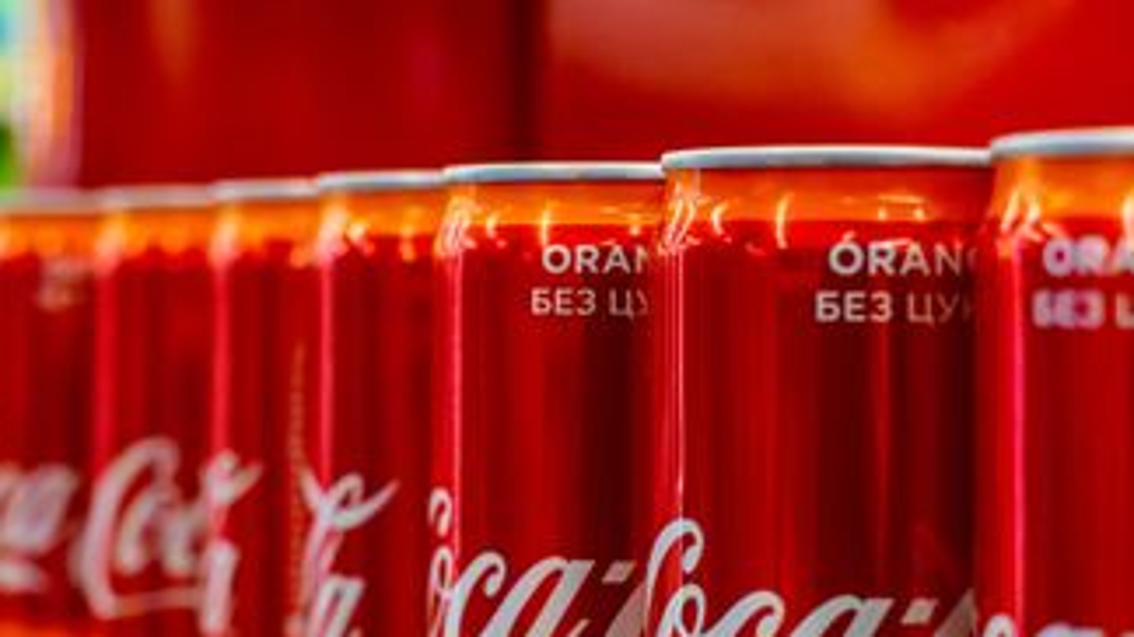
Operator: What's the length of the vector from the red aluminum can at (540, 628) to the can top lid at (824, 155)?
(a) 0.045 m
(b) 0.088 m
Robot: (b)
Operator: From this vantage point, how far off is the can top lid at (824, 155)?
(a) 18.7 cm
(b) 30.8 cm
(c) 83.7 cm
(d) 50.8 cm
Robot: (d)
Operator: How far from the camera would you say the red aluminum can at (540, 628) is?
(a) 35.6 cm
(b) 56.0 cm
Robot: (b)
